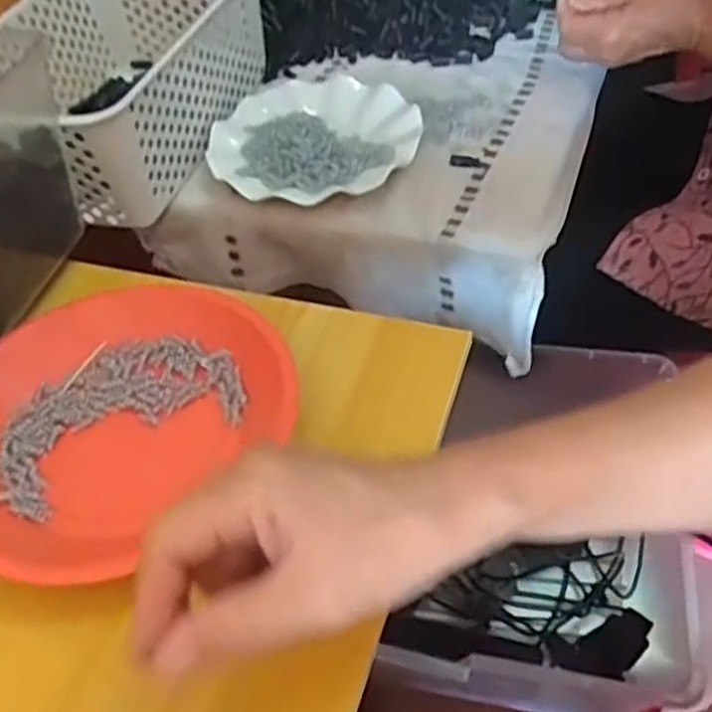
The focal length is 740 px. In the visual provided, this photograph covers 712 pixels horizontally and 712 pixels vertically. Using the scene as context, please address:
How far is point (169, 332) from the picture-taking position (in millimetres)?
464

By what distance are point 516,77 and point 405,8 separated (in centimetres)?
16.1

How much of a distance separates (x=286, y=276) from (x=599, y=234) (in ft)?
1.13

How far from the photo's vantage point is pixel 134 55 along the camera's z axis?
2.647 ft

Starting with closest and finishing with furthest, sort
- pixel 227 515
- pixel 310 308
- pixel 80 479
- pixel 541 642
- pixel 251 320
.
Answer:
pixel 227 515 < pixel 80 479 < pixel 251 320 < pixel 310 308 < pixel 541 642

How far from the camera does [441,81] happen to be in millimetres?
715

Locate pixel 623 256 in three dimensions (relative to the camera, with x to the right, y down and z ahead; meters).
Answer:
(0.239, -0.089, 0.662)

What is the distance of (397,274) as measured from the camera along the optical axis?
0.61 m

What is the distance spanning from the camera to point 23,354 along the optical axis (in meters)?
0.44

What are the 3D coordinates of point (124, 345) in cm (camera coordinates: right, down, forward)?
(-14.4, -0.6, 46.1)

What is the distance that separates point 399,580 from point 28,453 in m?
0.25

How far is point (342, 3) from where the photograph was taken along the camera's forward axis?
79.6 cm

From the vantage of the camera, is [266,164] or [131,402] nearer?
[131,402]

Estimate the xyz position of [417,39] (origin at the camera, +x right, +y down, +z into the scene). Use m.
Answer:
(0.064, -0.329, 0.771)

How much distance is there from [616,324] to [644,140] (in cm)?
26.5

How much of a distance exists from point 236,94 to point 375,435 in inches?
15.63

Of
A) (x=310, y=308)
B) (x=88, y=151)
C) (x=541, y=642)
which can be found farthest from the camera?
(x=541, y=642)

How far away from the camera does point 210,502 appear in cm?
26.5

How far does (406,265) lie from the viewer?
596 millimetres

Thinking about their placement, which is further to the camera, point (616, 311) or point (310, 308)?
point (616, 311)

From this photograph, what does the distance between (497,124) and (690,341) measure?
0.26 m

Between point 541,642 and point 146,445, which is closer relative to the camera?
point 146,445

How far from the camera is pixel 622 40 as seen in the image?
0.61m
